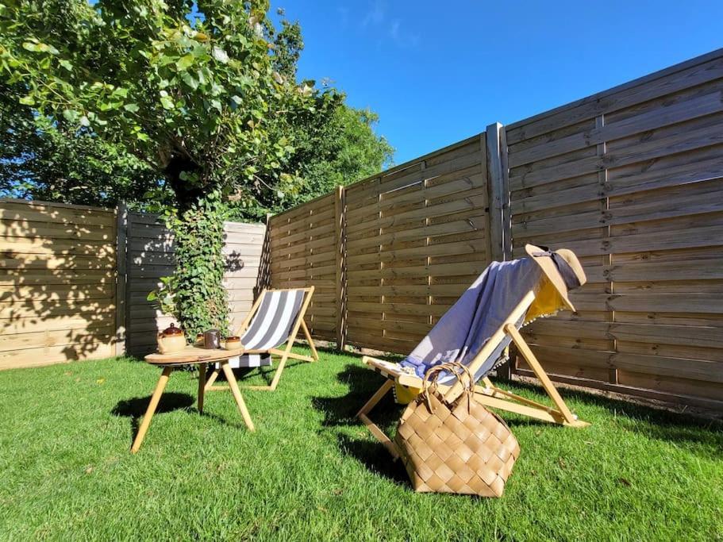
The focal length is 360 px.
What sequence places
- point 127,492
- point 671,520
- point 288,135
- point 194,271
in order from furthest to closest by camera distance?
point 288,135 → point 194,271 → point 127,492 → point 671,520

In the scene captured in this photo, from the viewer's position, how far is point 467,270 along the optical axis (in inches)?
139

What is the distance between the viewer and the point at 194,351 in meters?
2.41

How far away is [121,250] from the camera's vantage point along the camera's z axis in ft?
17.2

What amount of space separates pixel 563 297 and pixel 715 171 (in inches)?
57.4

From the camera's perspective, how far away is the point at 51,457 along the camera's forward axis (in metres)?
2.02

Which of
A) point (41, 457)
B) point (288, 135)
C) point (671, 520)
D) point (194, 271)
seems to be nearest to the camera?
point (671, 520)

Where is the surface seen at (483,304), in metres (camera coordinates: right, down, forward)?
(0.83, 0.23, 2.41)

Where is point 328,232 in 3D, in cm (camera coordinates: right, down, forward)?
(-49, -57, 539)

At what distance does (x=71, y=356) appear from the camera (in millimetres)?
4918

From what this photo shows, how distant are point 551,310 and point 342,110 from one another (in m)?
15.8

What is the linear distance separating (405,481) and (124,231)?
5411mm

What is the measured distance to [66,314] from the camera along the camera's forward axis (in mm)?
4910

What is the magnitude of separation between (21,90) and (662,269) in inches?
449

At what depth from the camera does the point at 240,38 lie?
364 centimetres

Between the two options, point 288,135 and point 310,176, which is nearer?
point 288,135

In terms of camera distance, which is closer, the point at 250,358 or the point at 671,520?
the point at 671,520

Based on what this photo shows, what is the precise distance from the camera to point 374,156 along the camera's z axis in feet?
82.2

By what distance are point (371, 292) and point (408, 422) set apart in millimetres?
3003

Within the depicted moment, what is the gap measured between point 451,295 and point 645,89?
2192 millimetres

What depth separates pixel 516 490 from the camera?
1.54m

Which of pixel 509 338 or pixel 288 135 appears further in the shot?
pixel 288 135

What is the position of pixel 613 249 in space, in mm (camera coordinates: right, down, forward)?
(1859, -158, 2633)
